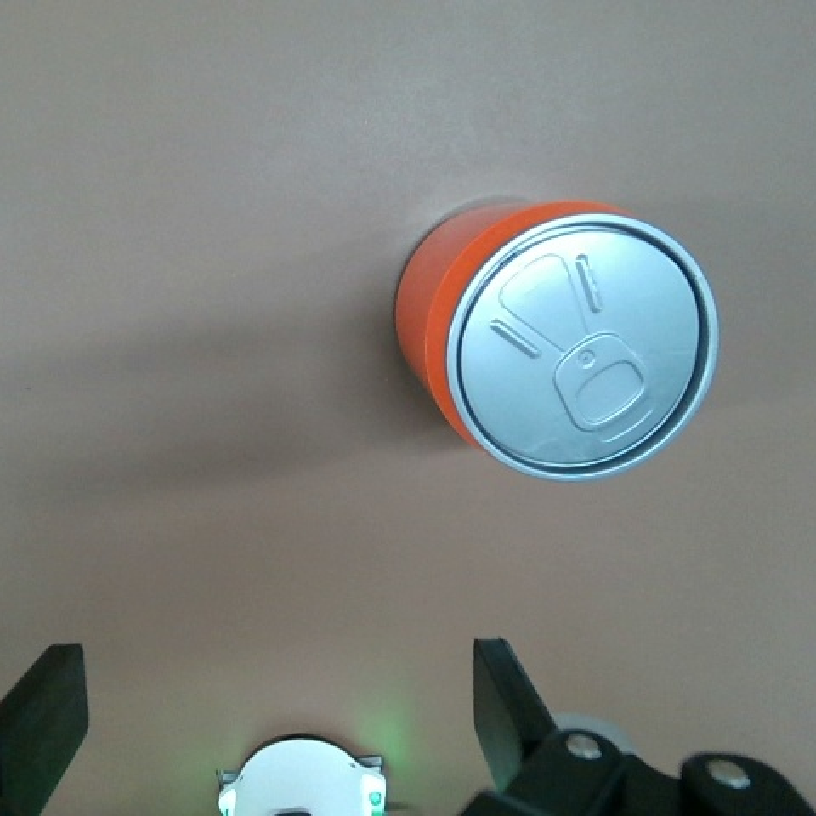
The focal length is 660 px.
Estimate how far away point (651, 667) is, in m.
0.70
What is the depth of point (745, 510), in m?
0.65
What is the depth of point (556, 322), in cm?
39.2
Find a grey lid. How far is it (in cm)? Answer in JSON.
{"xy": [582, 340], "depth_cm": 39.4}
